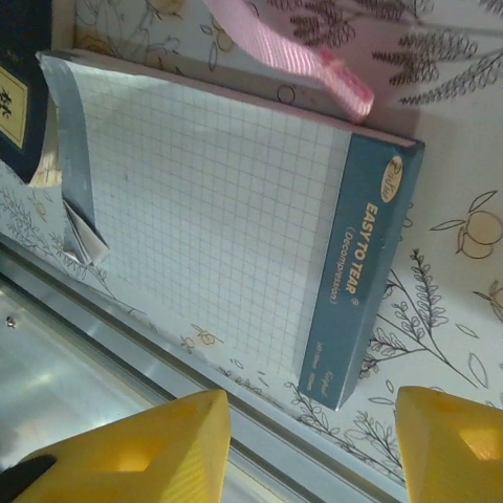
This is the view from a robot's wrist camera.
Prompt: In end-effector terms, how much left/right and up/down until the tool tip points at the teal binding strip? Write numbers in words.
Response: One centimetre to the right and two centimetres up

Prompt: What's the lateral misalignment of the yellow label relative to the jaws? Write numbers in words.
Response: Fourteen centimetres to the left

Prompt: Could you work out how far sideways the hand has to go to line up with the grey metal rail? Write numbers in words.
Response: Thirteen centimetres to the left

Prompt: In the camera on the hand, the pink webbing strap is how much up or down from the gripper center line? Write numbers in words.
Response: Seven centimetres up

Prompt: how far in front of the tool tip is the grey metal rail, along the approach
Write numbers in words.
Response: Fourteen centimetres

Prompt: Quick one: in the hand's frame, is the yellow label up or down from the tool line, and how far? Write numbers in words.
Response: Seven centimetres up

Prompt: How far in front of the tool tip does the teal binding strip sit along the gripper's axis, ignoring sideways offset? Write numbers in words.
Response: Three centimetres

